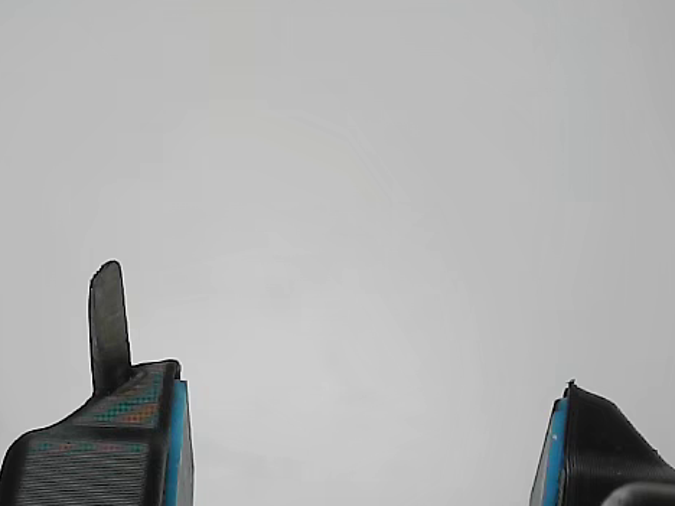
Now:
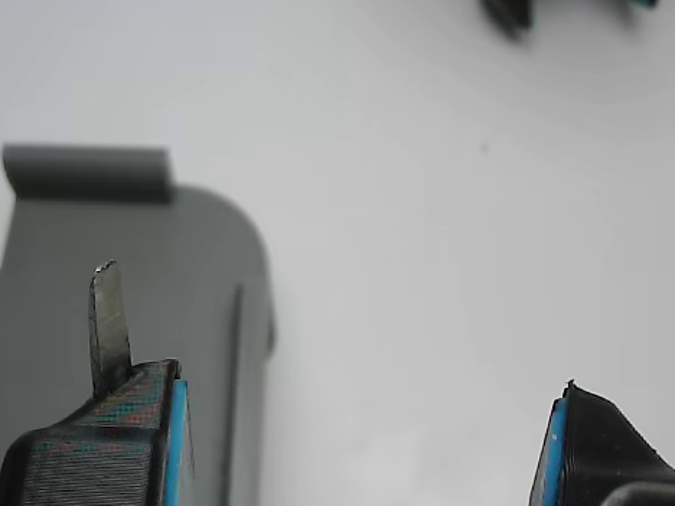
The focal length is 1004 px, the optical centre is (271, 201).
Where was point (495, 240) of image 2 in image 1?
[139, 19]
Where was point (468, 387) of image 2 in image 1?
[116, 169]
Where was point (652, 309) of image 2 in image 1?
[324, 59]
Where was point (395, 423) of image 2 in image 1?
[43, 217]
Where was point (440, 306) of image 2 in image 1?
[83, 93]
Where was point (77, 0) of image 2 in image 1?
out of view
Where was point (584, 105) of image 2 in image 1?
out of view
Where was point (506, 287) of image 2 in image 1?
[153, 63]
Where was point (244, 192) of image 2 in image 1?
out of view
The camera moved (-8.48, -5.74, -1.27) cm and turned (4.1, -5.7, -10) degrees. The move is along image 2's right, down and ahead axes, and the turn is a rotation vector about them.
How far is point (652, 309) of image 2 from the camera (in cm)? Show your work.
Same point in image 1: (324, 59)
Lens distortion: too large to triangulate
Estimated depth ≈ 34.3 cm
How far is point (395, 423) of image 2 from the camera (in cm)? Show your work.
Same point in image 1: (43, 217)
Lens distortion: too large to triangulate
Estimated depth ≈ 32.8 cm
